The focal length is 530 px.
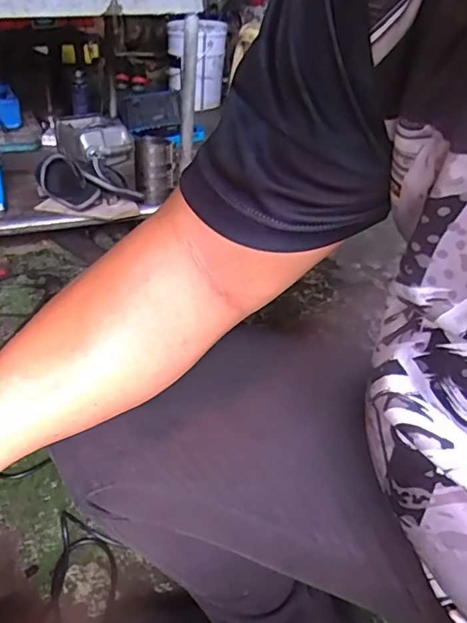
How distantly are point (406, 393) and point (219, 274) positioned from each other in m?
0.123

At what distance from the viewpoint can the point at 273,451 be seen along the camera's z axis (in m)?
0.374

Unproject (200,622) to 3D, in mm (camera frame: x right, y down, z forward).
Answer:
(-36, 341, 552)

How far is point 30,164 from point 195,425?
4.675 feet

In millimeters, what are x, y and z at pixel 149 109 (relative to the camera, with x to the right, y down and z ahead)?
(-333, -778, 2097)

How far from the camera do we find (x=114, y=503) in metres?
0.374

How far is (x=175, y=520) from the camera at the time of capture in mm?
382

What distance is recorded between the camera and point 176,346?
0.327 metres

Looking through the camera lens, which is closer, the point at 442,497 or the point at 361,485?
the point at 442,497

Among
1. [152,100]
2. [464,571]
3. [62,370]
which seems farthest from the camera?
[152,100]

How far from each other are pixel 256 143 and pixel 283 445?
20.8 cm

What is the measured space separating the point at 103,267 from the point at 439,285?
0.191m

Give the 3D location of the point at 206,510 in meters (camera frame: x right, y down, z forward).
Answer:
(-0.020, 0.147, 0.376)

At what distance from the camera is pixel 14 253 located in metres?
1.343

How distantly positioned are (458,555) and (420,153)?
18.3 cm

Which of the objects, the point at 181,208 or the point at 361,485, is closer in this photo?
the point at 181,208

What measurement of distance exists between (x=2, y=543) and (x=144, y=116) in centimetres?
176.7

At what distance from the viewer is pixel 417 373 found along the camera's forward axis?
10.99 inches

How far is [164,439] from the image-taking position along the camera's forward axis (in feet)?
1.192

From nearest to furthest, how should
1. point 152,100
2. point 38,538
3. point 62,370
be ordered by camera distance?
1. point 62,370
2. point 38,538
3. point 152,100

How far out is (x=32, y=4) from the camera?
103.0 centimetres

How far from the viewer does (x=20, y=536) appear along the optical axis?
2.258 feet

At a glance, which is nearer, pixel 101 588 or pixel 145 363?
pixel 145 363
